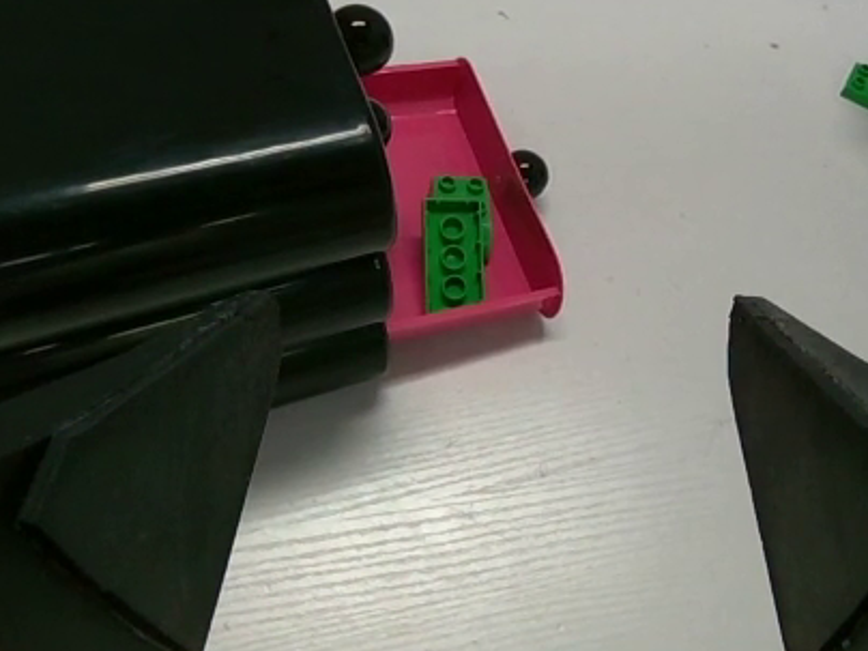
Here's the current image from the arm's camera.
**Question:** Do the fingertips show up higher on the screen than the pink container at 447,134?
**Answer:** no

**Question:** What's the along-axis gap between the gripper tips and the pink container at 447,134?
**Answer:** 29.1 cm

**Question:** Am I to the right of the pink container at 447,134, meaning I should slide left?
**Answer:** yes

